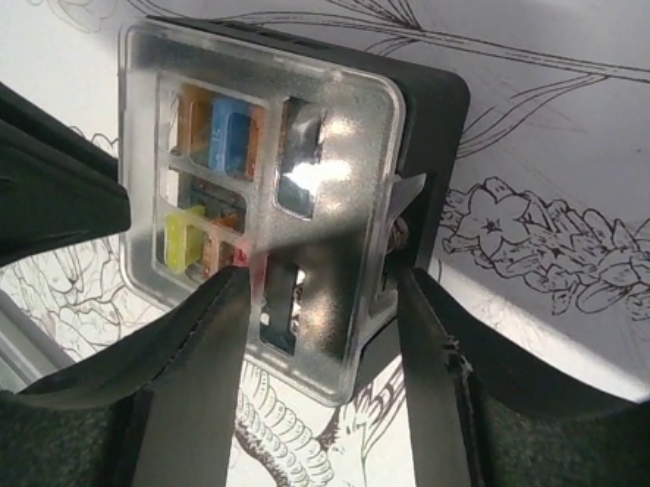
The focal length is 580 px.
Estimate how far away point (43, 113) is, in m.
0.164
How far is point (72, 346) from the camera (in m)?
0.288
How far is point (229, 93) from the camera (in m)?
0.142
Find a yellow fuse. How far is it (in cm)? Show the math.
Location: (184, 238)
Edge pixels: (185, 211), (185, 269)
Size in the image = 269 - 211 = 58 px
True size ≈ 1.7 cm
Distance from the camera = focal length · true size / size in the image = 580 · 1.7 / 58 = 17.0 cm
